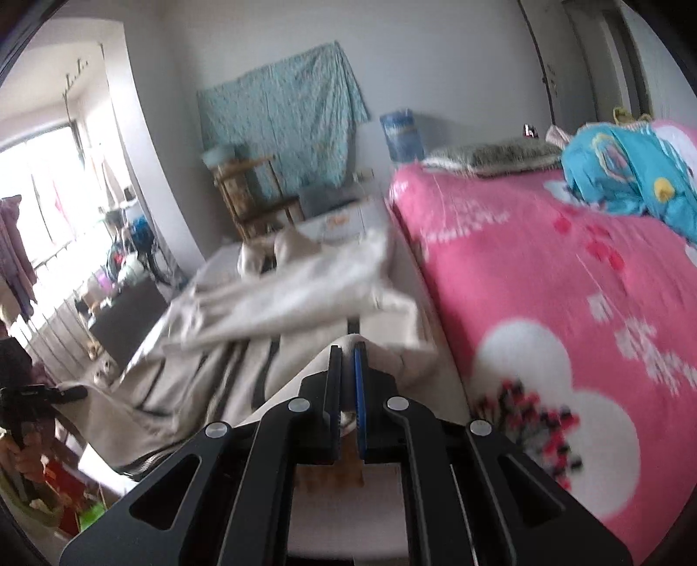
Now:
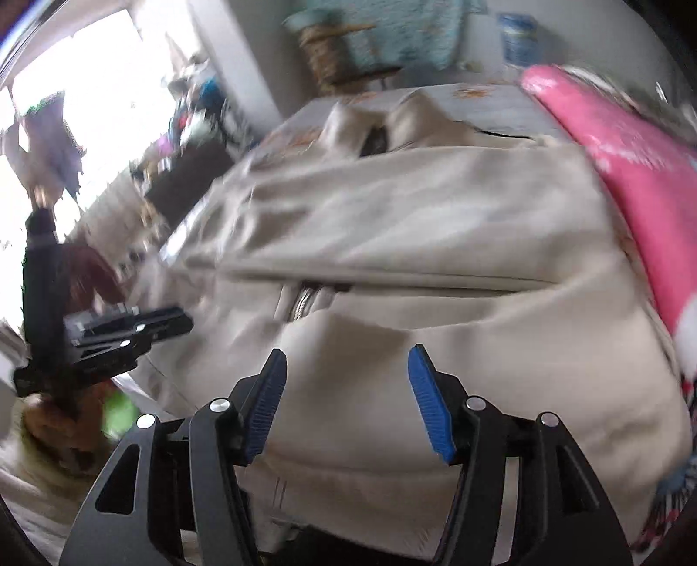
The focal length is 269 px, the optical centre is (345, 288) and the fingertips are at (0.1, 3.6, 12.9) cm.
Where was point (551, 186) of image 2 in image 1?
[356, 263]
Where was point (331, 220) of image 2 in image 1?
[243, 312]
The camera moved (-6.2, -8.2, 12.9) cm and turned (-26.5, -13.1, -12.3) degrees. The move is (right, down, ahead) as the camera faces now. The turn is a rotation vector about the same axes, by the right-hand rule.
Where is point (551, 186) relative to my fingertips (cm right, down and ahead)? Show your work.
In image 1: (356, 263)
Lens distortion: too large to triangulate
Depth ~ 16.4 cm
Right of the camera ~ 17.3 cm
Down from the camera ~ -8.6 cm
From the fingertips = (right, down, depth) - fingertips = (17.3, -8.6, 16.4) - (0.1, 3.6, 12.9) = (17.2, -12.2, 3.5) cm
If I closed now, would that point be between the fingertips? no
